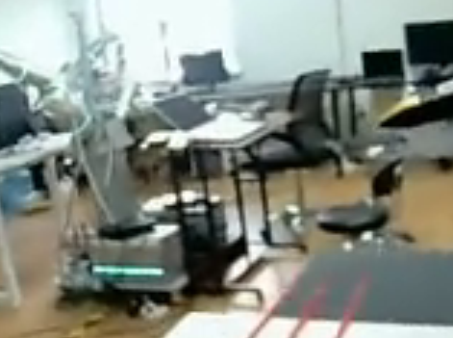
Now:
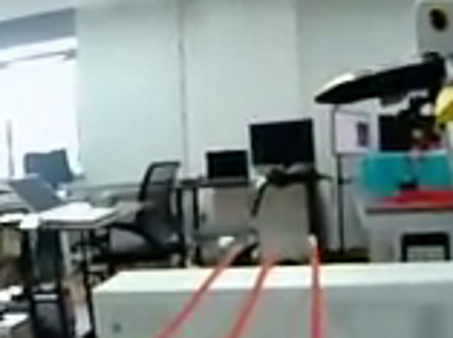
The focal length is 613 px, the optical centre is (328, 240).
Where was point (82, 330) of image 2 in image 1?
[232, 236]
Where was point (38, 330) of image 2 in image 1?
[188, 241]
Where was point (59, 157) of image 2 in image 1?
[214, 58]
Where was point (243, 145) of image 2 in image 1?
[399, 45]
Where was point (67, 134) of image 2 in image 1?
[223, 33]
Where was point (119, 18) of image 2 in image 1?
out of view
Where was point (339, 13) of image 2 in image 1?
out of view
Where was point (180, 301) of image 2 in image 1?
out of view
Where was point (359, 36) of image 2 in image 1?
out of view
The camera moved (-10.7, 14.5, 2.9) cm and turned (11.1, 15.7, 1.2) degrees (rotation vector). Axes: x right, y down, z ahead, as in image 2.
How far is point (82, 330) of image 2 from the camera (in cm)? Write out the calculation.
Match in image 1: (232, 236)
Lens distortion: too large to triangulate
Depth by eye ≈ 300.4 cm
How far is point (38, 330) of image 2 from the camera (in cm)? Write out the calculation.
Match in image 1: (188, 241)
Lens distortion: too large to triangulate
Depth by eye ≈ 256.3 cm
